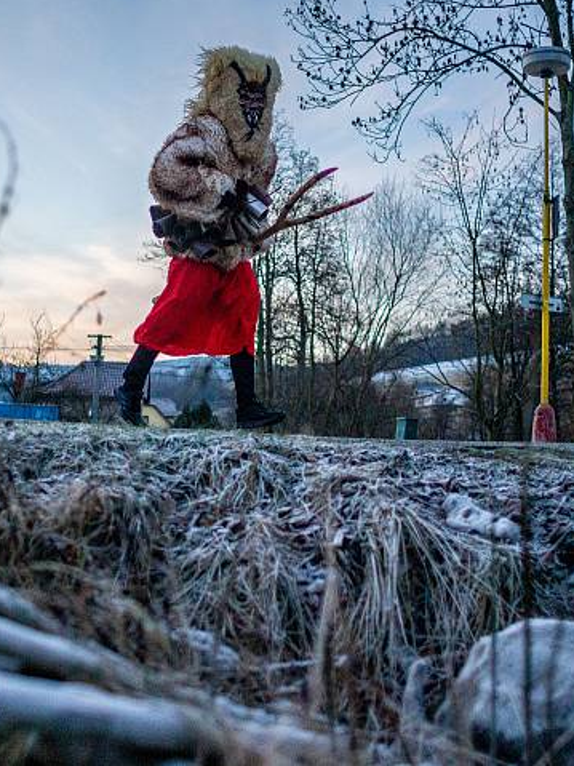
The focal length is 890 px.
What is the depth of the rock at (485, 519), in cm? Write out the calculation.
Opposite edges: (443, 505), (519, 533)
Real size ≈ 22.7 cm
Size in the image = √((519 − 443)² + (533 − 505)²) = 81 px
Distance = focal length × real size / size in the image = 890 × 22.7 / 81 = 249.4 cm
